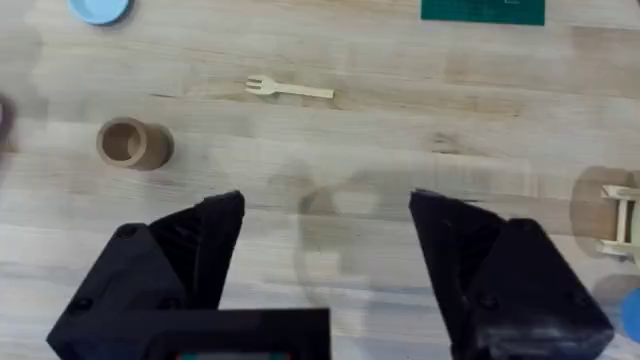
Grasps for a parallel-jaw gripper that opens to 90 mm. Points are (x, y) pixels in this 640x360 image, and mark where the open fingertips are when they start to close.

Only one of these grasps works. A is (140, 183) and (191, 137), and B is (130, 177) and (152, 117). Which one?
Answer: B

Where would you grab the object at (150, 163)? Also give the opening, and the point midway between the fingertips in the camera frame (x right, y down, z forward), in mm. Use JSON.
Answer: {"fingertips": [[125, 176], [144, 114]], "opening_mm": 78, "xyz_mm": [-227, -35, 439]}

